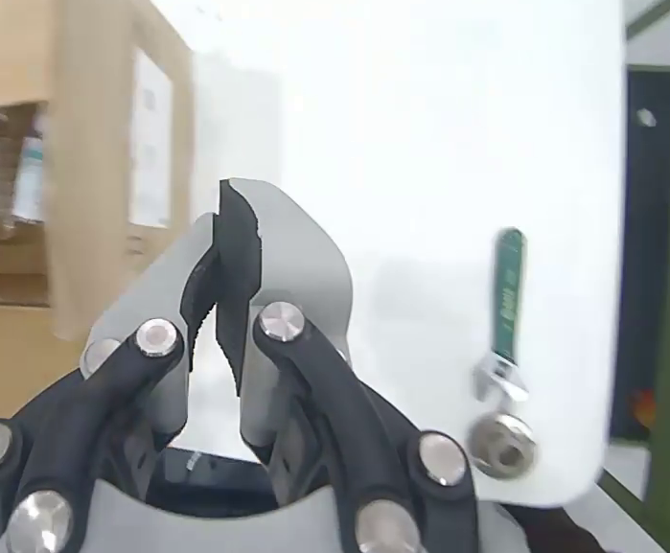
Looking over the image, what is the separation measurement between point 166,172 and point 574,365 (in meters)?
0.386

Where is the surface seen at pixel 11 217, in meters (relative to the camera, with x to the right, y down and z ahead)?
(-0.326, -0.055, 0.402)

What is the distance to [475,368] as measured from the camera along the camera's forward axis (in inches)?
17.64

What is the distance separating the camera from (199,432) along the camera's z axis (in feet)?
1.519

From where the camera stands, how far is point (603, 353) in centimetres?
44.4

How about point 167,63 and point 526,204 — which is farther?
point 526,204

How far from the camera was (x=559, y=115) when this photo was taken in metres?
0.425

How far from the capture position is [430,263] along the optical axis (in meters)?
0.440

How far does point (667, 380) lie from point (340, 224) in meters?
0.453

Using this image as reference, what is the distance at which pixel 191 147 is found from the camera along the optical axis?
42.0 cm

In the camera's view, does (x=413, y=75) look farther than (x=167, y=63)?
Yes

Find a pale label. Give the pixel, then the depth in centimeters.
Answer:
[149,148], 31.1 centimeters

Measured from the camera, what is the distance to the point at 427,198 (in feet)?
1.423

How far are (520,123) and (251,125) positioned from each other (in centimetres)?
24.2

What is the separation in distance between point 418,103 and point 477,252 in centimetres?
14.3

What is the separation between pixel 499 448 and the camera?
0.440 metres

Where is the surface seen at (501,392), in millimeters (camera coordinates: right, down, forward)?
(141, 100, 449)
